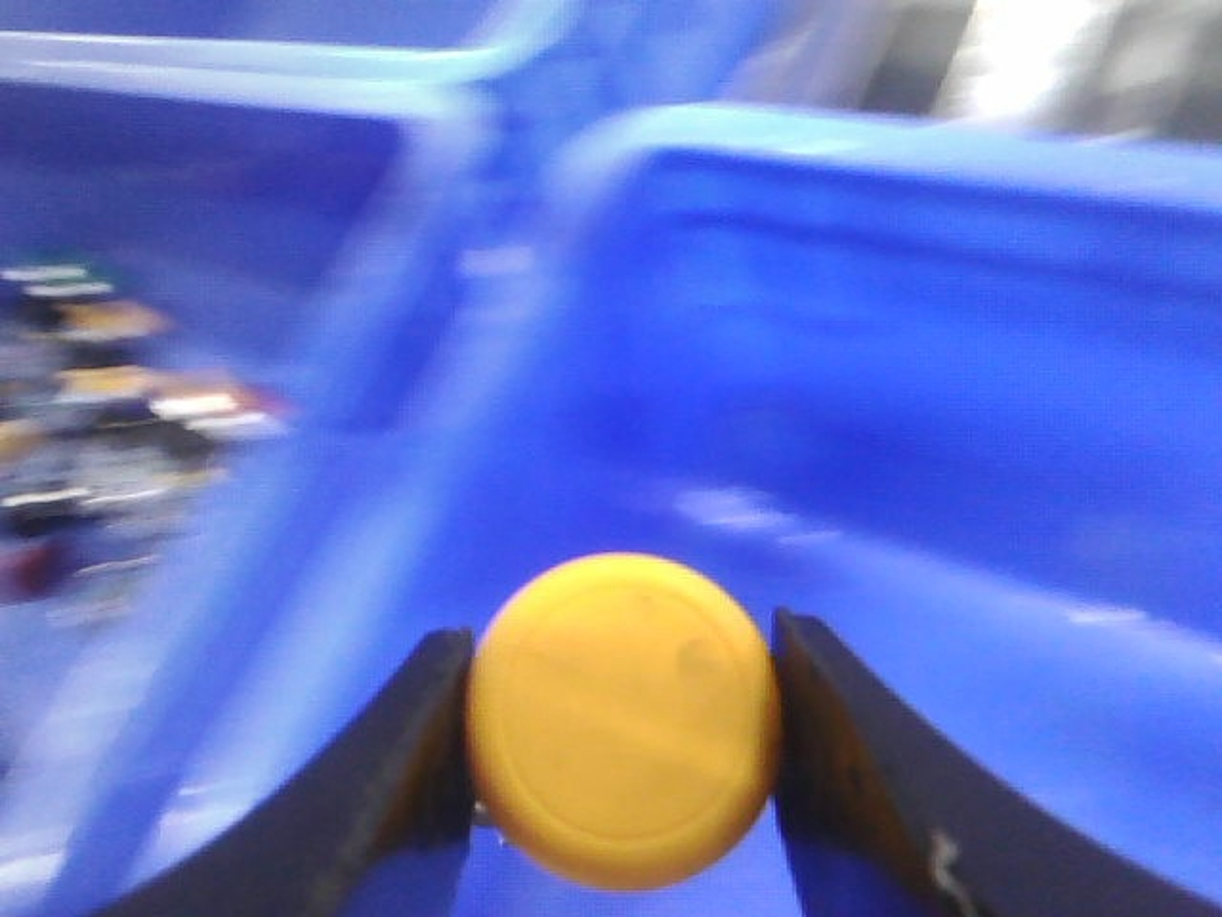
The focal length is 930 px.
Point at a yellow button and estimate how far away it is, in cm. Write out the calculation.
Pixel: (625, 707)
Edge pixels: (468, 722), (778, 722)
Size in pixels = 778 - 468 = 310 px
True size ≈ 3.3 cm
Distance from the camera = focal length × true size / size in pixels = 930 × 3.3 / 310 = 9.9 cm
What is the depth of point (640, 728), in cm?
9.7
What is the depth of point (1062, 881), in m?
0.06
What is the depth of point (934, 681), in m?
0.31
